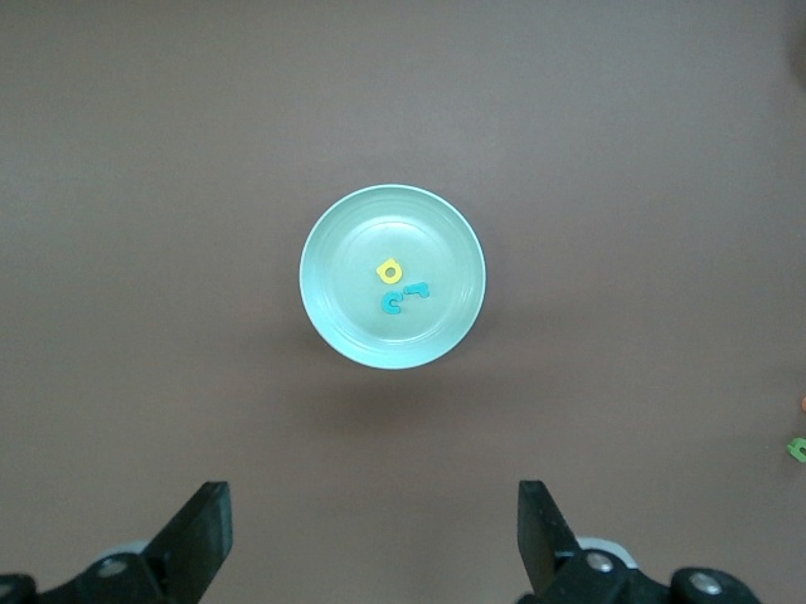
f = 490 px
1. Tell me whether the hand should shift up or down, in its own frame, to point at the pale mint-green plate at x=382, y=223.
Up.
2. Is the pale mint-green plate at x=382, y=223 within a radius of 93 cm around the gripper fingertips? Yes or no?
Yes.
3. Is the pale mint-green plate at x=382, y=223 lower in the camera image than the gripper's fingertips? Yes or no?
No.
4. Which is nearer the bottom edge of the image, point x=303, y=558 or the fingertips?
Point x=303, y=558.
